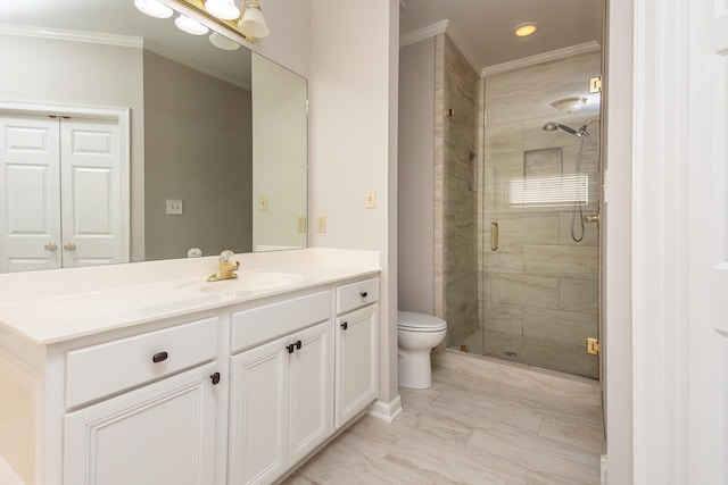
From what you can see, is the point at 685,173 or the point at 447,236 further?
the point at 447,236

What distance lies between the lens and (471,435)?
176 centimetres

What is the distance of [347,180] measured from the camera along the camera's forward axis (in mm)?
2021

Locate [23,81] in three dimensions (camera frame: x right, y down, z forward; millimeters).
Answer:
(-1076, -510, 1058)

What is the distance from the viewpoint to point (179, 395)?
959mm

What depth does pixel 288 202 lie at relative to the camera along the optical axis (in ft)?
6.70

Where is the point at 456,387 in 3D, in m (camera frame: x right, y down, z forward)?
(0.63, 1.00, 2.29)

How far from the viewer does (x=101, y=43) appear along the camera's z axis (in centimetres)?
124

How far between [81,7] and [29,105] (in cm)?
42

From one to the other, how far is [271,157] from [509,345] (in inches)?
97.4

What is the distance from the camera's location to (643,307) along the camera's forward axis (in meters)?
1.01

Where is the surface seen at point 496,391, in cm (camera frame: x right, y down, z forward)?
(89, 100, 225)

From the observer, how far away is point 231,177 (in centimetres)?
173

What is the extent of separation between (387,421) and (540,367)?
1207 millimetres

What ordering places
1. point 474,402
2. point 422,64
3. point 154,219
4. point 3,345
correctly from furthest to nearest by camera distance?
1. point 422,64
2. point 474,402
3. point 154,219
4. point 3,345

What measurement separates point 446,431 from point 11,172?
83.0 inches

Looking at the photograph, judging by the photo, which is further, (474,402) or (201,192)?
(474,402)

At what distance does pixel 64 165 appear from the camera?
1156 mm

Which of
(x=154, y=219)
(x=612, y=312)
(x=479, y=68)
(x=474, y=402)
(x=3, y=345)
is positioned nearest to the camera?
(x=3, y=345)

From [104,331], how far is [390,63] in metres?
1.82

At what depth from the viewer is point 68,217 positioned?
3.82 feet

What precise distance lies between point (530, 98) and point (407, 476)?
321 centimetres

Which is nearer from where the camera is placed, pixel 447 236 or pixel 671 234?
pixel 671 234
